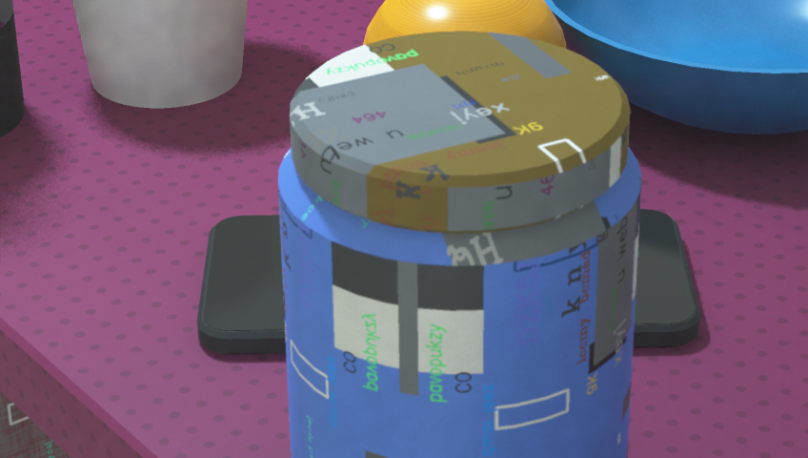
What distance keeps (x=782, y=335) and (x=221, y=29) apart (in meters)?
0.245

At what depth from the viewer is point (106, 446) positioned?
593 millimetres

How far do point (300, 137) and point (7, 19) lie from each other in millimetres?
279

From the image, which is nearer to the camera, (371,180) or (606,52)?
(371,180)

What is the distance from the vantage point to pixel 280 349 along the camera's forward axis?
0.612 metres

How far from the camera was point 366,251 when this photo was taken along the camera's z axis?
1.539 ft

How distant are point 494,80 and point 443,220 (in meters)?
0.052

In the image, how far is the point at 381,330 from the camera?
0.477m

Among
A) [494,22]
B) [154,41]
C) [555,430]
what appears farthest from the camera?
[154,41]

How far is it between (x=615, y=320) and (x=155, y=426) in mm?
154

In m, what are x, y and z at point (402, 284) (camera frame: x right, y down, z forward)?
(0.000, 0.013, 0.469)

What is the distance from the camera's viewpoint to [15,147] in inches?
28.82

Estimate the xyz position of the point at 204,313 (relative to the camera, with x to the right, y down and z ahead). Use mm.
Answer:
(-60, 25, 620)

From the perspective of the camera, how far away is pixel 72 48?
80.4 cm

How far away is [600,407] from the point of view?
19.76 inches

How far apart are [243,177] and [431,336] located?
0.248 meters

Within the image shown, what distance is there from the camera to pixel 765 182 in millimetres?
703

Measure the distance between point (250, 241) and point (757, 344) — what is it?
6.37 inches

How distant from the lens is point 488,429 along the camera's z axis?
0.486 m

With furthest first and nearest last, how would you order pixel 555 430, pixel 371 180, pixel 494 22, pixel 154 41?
pixel 154 41
pixel 494 22
pixel 555 430
pixel 371 180

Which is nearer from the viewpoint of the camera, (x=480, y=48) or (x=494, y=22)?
(x=480, y=48)

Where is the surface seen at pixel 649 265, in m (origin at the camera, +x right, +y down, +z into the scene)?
(0.076, 0.011, 0.640)
